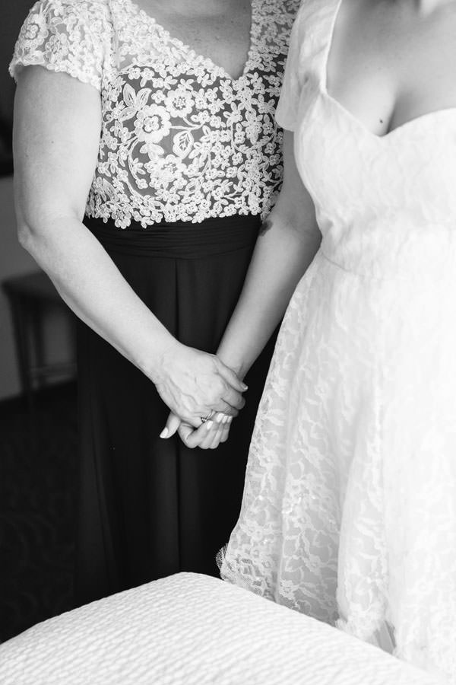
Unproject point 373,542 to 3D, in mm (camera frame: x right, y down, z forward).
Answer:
(213, 291, 1293)

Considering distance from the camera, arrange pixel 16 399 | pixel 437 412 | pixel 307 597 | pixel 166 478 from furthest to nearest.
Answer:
pixel 16 399 > pixel 166 478 > pixel 307 597 > pixel 437 412

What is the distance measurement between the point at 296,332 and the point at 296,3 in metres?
0.70

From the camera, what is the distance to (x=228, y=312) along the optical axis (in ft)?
5.65

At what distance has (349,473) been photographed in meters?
1.32

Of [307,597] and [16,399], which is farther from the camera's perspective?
[16,399]

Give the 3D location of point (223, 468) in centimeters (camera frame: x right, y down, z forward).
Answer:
(-1, 26, 180)

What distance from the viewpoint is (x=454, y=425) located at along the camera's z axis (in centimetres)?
125

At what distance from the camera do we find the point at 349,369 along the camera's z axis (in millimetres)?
1319

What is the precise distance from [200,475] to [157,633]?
0.79 metres

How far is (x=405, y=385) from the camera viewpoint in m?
1.26

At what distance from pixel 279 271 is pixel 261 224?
12 centimetres

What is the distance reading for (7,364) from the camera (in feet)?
13.3

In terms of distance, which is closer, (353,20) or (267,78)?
(353,20)

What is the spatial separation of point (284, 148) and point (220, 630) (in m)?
0.87

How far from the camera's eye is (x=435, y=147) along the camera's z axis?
3.81 feet

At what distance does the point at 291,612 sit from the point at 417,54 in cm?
77

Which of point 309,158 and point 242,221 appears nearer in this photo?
point 309,158

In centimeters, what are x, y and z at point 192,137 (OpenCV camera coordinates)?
(-6, -36, 156)

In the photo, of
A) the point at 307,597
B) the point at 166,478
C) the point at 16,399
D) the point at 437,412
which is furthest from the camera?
the point at 16,399

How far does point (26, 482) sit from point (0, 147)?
5.17ft

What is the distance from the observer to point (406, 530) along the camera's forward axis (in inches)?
49.6

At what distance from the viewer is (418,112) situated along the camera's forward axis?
3.92 ft
